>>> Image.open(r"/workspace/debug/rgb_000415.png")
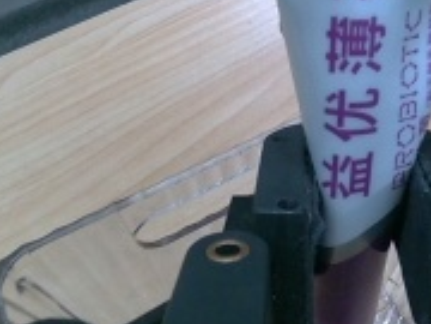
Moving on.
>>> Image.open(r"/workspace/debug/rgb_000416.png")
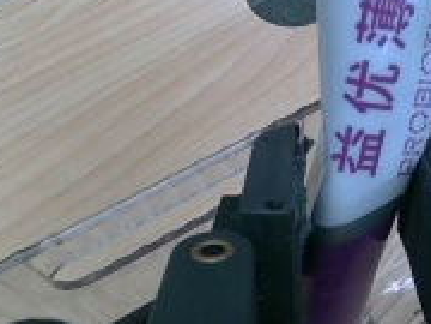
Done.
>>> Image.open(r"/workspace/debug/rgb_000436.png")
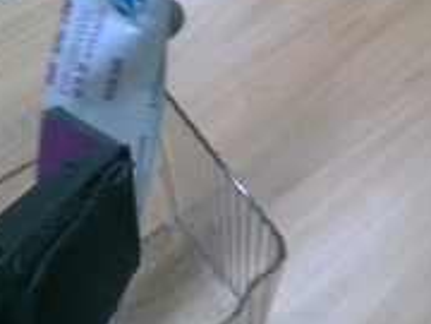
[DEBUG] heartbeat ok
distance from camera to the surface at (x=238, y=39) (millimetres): 349
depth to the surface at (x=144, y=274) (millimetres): 271
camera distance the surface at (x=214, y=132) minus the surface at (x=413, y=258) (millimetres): 49
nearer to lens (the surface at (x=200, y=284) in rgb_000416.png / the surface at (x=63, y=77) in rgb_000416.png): surface at (x=200, y=284) in rgb_000416.png
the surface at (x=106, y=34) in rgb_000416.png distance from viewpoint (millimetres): 277
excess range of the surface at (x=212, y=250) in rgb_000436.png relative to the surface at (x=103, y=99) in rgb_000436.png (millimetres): 84
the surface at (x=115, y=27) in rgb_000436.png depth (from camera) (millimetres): 158
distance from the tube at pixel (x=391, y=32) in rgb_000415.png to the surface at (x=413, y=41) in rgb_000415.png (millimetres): 4
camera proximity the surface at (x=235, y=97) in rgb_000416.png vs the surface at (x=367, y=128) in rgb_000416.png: surface at (x=367, y=128) in rgb_000416.png
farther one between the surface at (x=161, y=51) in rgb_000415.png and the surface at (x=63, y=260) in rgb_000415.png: surface at (x=161, y=51) in rgb_000415.png
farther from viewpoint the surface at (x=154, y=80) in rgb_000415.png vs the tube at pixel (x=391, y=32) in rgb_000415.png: surface at (x=154, y=80) in rgb_000415.png
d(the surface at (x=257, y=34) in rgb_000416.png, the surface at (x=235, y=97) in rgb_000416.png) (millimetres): 41
